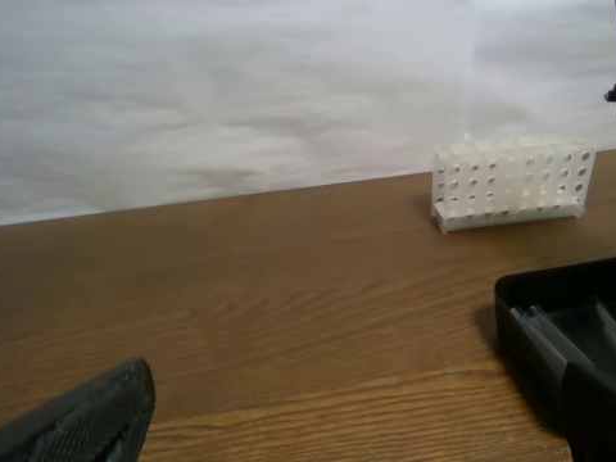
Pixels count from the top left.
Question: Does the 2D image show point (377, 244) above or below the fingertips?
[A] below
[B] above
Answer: B

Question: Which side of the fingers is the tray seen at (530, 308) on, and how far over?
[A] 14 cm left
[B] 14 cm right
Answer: B

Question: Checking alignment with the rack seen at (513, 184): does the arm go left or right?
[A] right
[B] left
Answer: A

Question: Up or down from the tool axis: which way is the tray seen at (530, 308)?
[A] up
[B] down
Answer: B

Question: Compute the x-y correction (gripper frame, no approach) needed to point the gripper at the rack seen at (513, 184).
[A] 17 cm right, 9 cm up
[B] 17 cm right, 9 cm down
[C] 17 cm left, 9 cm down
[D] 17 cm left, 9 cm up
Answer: B

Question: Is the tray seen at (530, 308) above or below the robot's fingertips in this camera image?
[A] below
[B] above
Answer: B

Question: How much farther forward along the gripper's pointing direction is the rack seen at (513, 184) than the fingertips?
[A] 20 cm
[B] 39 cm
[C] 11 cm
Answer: B

